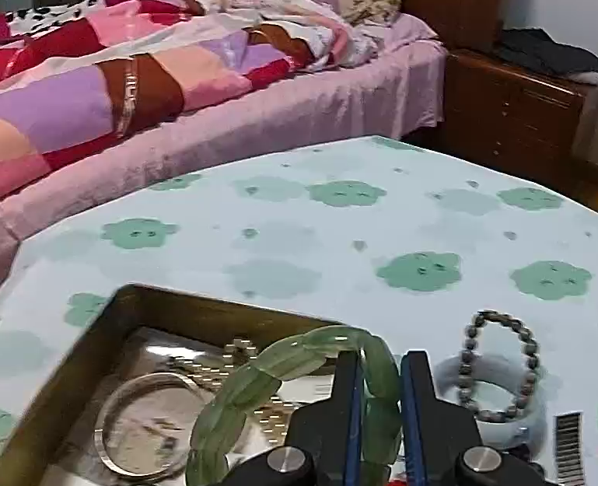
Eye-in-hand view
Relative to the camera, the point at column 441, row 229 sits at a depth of 39.5 centimeters.
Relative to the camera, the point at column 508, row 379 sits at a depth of 25.5 centimeters.
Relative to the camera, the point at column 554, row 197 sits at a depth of 42.9 centimeters.
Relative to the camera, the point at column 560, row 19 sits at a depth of 150.7 centimeters.
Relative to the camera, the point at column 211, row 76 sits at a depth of 106.6 centimeters.
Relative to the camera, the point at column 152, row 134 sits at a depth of 93.4 centimeters.
